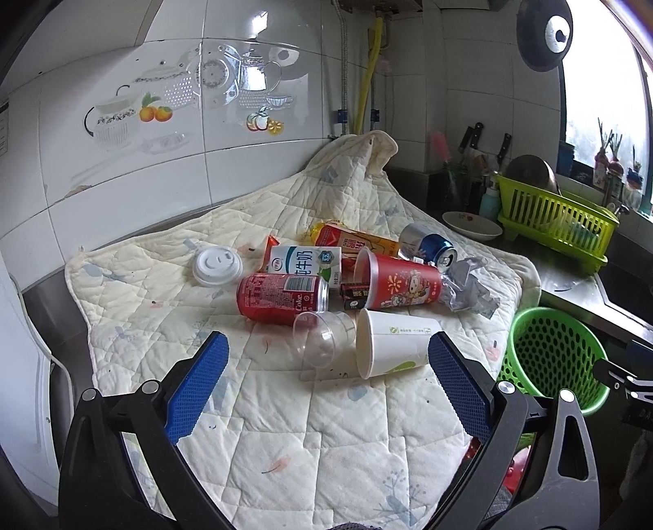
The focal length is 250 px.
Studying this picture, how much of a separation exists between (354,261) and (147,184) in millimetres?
391

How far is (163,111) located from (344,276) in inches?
17.21

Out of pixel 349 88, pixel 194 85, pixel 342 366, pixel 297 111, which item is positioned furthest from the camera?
pixel 349 88

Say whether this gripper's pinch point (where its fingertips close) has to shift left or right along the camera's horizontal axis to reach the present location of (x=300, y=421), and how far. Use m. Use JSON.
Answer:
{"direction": "left", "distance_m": 0.027}

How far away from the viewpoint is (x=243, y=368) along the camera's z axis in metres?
0.263

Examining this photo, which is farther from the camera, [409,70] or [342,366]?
[409,70]

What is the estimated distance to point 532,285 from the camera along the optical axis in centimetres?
39.3

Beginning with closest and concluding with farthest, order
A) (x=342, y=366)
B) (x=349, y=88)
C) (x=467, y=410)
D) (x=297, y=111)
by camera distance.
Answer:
(x=467, y=410), (x=342, y=366), (x=297, y=111), (x=349, y=88)

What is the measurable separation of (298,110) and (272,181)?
7.59 inches

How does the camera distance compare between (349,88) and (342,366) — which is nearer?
(342,366)

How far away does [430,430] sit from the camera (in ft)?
0.627

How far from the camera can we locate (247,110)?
43.7 cm

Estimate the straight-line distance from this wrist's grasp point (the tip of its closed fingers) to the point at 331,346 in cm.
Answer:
13.9

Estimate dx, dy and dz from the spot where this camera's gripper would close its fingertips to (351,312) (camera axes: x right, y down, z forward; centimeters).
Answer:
(3.2, 3.5, 22.3)

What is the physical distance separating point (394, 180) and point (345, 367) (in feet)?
2.459

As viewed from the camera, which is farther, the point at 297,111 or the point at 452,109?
the point at 452,109

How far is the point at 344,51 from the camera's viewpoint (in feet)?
1.752

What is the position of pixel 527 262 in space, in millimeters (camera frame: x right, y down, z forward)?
(438, -2, 429)

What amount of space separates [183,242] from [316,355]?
1.019 ft

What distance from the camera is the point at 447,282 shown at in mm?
346

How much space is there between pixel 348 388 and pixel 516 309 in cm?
39.1

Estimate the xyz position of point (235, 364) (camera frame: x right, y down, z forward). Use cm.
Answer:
(-11.1, 11.9, 26.8)

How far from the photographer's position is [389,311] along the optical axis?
35.4cm

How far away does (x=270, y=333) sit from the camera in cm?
31.5

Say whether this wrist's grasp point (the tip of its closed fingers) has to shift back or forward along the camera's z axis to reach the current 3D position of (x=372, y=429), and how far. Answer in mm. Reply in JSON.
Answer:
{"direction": "forward", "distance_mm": 69}

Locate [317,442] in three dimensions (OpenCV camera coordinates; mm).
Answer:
(-10, 164, 189)

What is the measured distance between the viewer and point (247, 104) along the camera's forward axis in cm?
43.1
